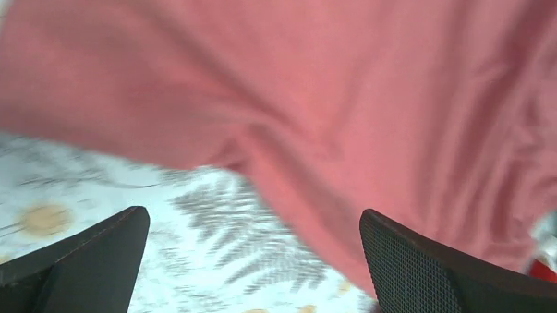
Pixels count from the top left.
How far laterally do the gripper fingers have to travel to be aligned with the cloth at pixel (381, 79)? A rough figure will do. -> Looks like 9 cm to the right.
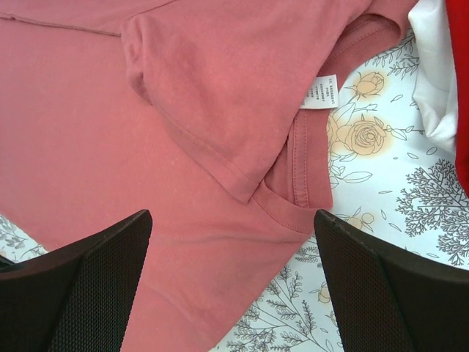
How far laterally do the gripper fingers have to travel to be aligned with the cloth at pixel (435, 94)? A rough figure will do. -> Looks like 14 cm to the right.
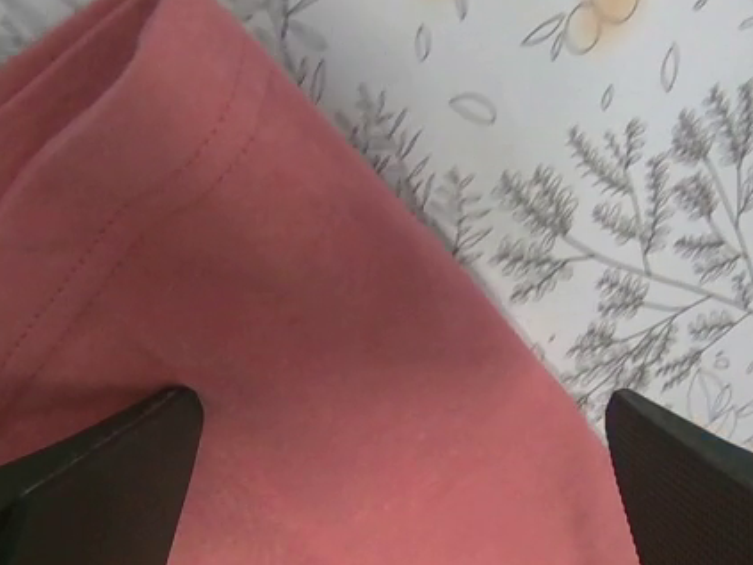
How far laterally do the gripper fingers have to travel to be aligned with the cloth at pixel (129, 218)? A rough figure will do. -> Looks like 5 cm to the left.
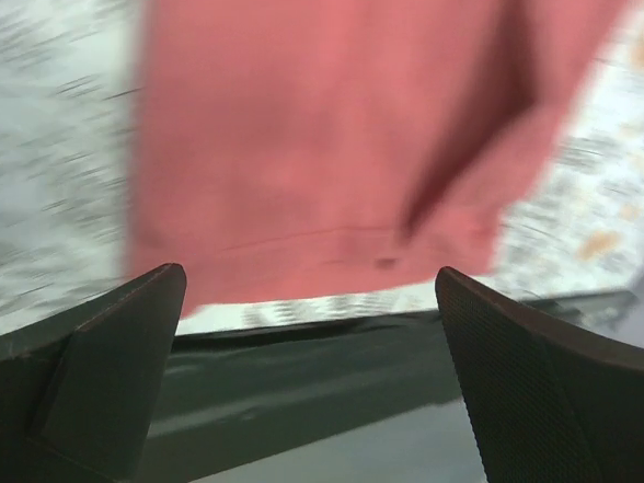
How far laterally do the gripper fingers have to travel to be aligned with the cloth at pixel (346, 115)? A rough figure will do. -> Looks like 2 cm to the right.
